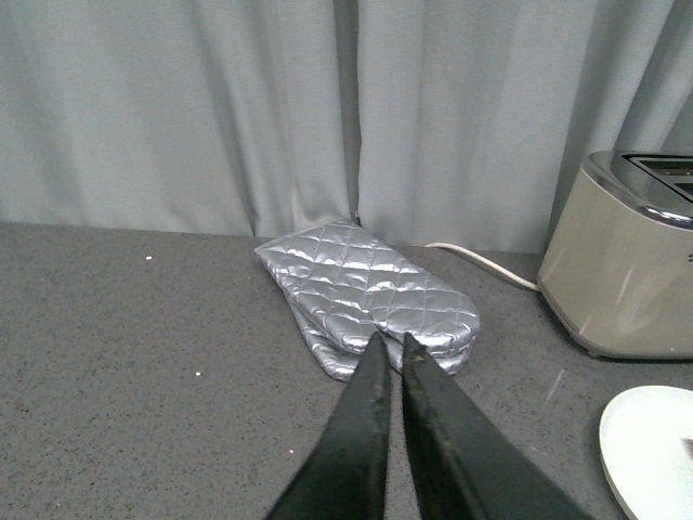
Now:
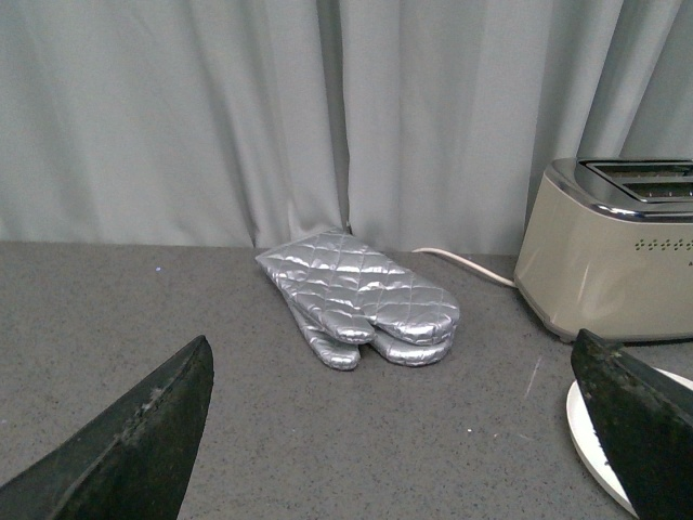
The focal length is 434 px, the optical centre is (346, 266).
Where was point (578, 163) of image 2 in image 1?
[620, 156]
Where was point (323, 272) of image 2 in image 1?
[328, 268]
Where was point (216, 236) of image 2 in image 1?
[212, 223]
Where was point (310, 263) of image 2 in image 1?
[314, 258]
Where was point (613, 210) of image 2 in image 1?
[664, 214]
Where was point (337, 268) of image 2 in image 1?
[344, 264]
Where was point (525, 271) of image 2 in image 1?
[551, 273]
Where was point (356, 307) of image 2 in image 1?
[364, 310]
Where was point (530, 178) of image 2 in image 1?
[559, 171]
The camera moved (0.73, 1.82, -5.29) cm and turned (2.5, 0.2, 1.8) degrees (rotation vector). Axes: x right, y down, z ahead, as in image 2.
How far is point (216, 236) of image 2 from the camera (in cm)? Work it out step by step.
Same point in image 1: (212, 223)
Lens distortion: small
Corrected for the turn = (212, 223) rotated by (-2.5, -0.2, -1.8) degrees = (210, 246)
Shift in y = 246 - 236 = 10 px
Pixels from centre = 246 - 266 = -20 px
Depth = (focal length * move down - pixels from centre * move ahead) / shift = (434 * 1.82 - (-20) * (-5.29)) / 10 = (789.88 - 105.8) / 10 = 684.08 / 10 = 68.4 cm
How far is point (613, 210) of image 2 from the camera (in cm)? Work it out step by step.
Same point in image 1: (664, 214)
Lens distortion: small
Corrected for the turn = (664, 214) rotated by (-2.5, -0.2, -1.8) degrees = (659, 223)
Shift in x = 659 - 613 = 46 px
Pixels from centre = 659 - 346 = 313 px
Depth = (focal length * move right - pixels from centre * move ahead) / shift = (434 * 0.73 - 313 * (-5.29)) / 46 = (316.82 - (-1655.77)) / 46 = 1972.59 / 46 = 42.9 cm
